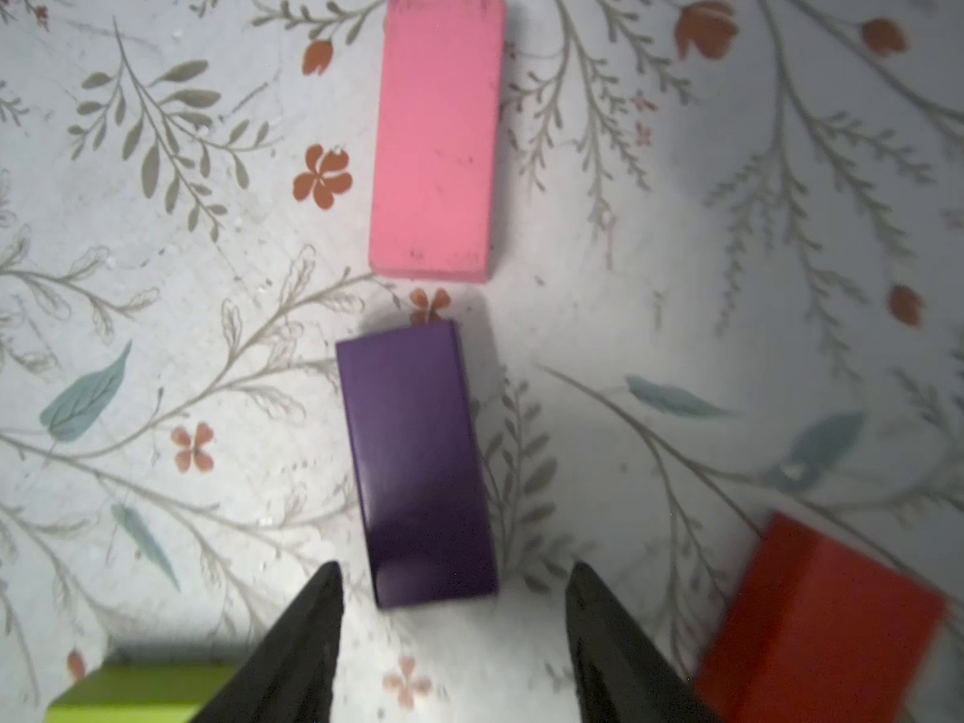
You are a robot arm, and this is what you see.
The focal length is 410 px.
Operator: how much do we shift the wrist sideways to center the fingers on the red block at 818,619
A. right by 7.5 cm
B. left by 7.5 cm
Robot: A.
Operator: vertical offset of the lime block at 141,696 from the tool axis in the gripper's own frame?
A. down by 2.9 cm
B. up by 2.9 cm
Robot: A.
Operator: Pick whichever of the pink block at 435,137 and the purple block at 420,467 is closer to the fingertips.
A. the purple block
B. the pink block
Robot: A.
Operator: Horizontally speaking, is the lime block at 141,696 right of the tool tip?
A. No
B. Yes
Robot: A.
